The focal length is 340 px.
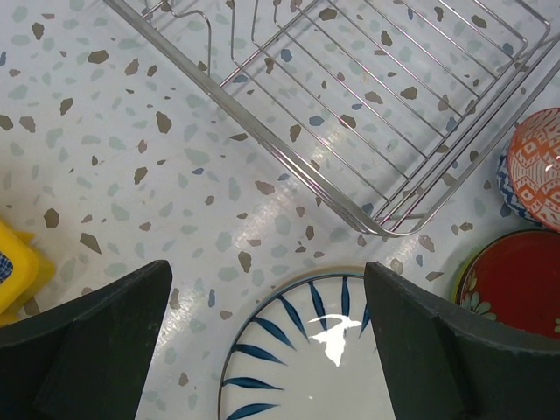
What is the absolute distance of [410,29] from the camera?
1.252 ft

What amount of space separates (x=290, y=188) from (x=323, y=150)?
0.173ft

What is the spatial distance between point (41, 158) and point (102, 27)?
15.5 cm

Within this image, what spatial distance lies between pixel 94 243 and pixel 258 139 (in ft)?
0.613

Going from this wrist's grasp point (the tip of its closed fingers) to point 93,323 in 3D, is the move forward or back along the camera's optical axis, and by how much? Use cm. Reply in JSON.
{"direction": "back", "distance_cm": 6.1}

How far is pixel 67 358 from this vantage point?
3.03 inches

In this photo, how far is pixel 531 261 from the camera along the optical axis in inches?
12.28

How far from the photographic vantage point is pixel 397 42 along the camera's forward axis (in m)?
0.378

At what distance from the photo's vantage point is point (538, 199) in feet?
1.125

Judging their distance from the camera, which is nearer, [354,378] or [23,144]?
[354,378]

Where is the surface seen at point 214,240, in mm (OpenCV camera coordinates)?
(-68, 26, 327)

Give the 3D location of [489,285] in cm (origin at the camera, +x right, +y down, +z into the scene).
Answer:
(18.7, 6.7, 31.0)

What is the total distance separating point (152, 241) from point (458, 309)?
0.289m

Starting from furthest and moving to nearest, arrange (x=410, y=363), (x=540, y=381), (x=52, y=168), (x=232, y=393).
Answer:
1. (x=52, y=168)
2. (x=232, y=393)
3. (x=410, y=363)
4. (x=540, y=381)

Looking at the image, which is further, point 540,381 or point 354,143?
point 354,143

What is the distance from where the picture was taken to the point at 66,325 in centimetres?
7.9

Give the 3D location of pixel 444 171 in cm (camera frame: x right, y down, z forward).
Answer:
(16.4, -4.3, 34.9)

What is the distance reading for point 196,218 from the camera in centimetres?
33.0

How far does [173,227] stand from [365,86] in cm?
24.8

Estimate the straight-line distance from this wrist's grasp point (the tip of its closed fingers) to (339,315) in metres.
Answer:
0.169

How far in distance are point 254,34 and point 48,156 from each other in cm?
24.6

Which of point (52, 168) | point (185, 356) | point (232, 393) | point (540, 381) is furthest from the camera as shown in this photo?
point (52, 168)

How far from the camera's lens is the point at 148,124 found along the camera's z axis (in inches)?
13.57

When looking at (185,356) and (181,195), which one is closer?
(185,356)

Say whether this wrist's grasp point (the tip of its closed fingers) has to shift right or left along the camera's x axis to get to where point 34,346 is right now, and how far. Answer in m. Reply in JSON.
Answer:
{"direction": "left", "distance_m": 0.042}

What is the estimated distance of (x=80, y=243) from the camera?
0.320 meters

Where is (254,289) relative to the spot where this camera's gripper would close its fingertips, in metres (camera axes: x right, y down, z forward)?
(-0.021, 0.047, 0.173)
